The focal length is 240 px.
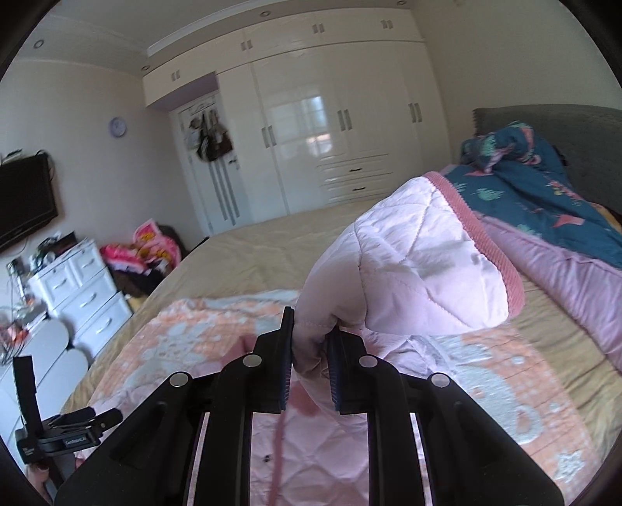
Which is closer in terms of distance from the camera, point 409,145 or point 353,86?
point 353,86

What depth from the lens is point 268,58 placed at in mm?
1854

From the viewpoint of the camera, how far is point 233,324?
0.596 m

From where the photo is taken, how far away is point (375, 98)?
2.027 meters

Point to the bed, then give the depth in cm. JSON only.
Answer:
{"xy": [272, 248], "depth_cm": 109.4}

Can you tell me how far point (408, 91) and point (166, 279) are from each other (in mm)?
2748

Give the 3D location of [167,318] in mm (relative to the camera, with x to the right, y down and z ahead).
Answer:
(-454, 200, 649)

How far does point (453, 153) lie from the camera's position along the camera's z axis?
218.2 centimetres

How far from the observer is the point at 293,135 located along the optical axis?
7.341 feet

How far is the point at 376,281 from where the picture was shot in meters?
0.097

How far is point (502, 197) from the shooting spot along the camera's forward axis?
656 mm

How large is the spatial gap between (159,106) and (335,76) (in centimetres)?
223.1

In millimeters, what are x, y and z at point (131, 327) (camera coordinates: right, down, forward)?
(-647, 260, 663)

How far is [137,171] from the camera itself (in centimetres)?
195.5

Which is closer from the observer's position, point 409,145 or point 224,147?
point 409,145

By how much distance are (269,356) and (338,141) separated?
98.61 inches

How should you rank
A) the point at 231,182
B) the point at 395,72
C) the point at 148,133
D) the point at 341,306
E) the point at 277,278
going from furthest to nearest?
the point at 231,182, the point at 148,133, the point at 395,72, the point at 277,278, the point at 341,306

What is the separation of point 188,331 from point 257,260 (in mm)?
468
